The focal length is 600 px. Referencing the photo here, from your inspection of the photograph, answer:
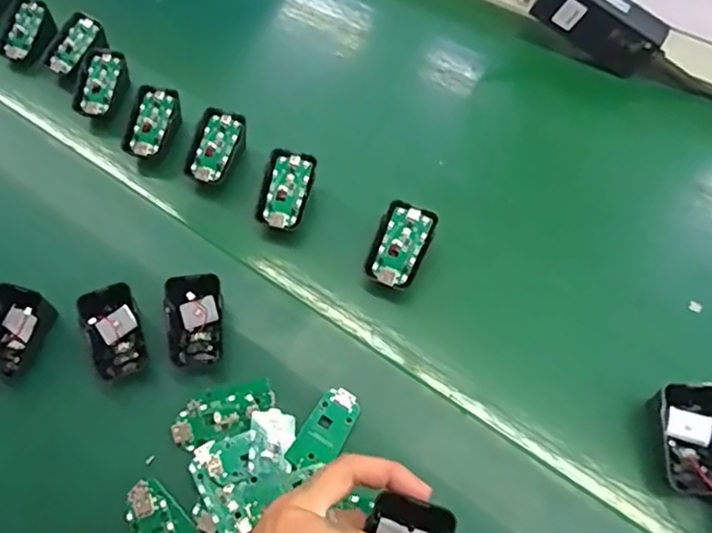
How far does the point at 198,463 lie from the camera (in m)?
0.42

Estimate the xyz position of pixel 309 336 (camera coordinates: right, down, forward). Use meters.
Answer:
(-0.039, 0.055, 0.475)

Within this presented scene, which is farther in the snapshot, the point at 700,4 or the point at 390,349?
the point at 700,4

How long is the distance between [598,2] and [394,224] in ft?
0.96

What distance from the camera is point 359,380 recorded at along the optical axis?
0.46m

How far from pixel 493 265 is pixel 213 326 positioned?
0.27 metres

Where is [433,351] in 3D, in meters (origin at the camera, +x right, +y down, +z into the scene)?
(0.059, 0.067, 0.489)

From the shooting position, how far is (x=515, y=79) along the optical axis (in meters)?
0.67

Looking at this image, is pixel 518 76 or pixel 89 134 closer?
pixel 89 134

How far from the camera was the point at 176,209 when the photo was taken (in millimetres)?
539

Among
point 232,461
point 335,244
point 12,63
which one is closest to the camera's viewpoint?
point 232,461

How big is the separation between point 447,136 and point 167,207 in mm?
305

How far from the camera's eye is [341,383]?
0.45m

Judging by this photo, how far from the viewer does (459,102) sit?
0.66 meters

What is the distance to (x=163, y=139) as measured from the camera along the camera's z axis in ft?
1.81

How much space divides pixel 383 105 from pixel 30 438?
475 millimetres

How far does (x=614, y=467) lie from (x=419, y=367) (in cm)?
14.8

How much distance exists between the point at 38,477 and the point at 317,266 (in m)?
0.27

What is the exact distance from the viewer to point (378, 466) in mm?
344

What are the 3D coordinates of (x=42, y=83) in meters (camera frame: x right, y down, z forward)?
(-0.333, -0.194, 0.605)

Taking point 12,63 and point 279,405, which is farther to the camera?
point 12,63

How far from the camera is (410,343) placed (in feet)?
1.60

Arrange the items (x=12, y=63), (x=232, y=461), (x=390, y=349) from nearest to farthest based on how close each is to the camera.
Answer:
(x=232, y=461) → (x=390, y=349) → (x=12, y=63)
